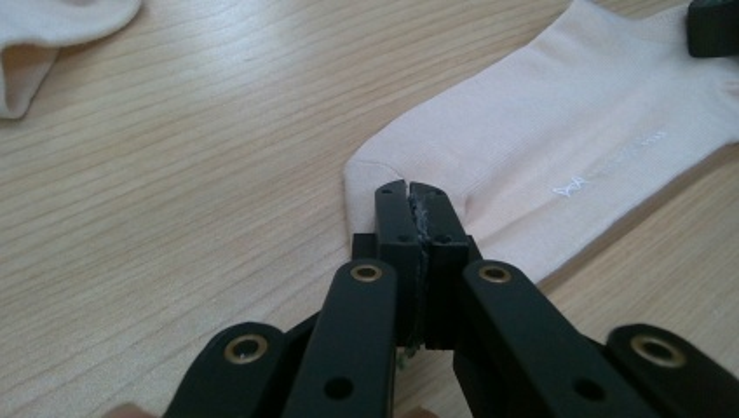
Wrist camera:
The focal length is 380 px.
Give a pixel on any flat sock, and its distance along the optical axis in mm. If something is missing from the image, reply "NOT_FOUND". [556, 122], 131 mm
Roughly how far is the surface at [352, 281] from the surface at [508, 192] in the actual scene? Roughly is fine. 62 mm
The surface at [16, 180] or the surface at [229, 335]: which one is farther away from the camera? the surface at [16, 180]
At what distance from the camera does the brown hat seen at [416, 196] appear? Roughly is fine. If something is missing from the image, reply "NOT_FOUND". NOT_FOUND
